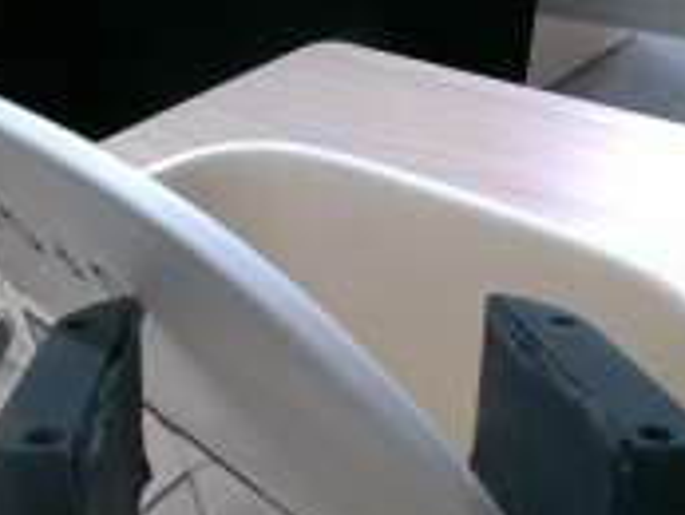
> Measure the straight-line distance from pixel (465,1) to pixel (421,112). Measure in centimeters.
~91.7 cm
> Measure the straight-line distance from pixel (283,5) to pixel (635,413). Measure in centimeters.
~114.0 cm
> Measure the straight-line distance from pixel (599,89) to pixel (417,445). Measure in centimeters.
~179.8 cm
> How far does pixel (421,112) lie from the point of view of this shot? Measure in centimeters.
~58.2 cm
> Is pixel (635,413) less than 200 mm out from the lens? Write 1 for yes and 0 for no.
1
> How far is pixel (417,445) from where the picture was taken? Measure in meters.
~0.085 m
